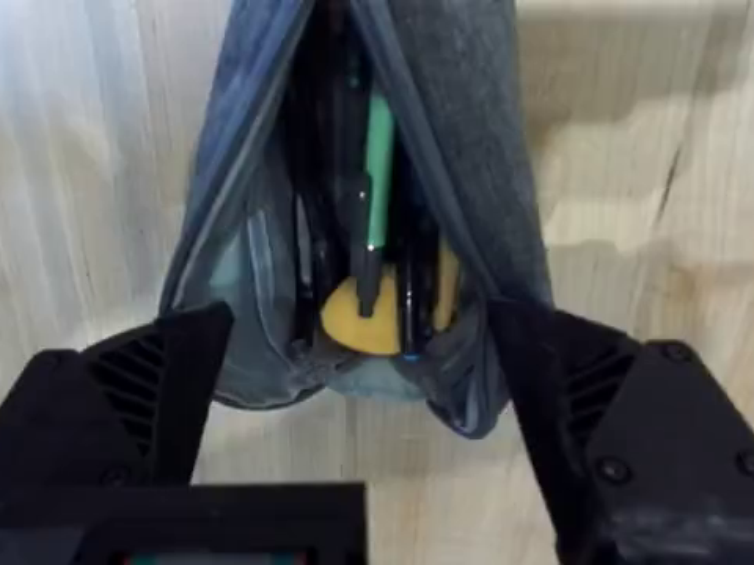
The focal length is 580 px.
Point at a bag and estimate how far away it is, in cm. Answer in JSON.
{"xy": [435, 44], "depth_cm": 17.9}
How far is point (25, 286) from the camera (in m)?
0.309
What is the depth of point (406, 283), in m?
0.234
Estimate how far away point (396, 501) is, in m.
0.334
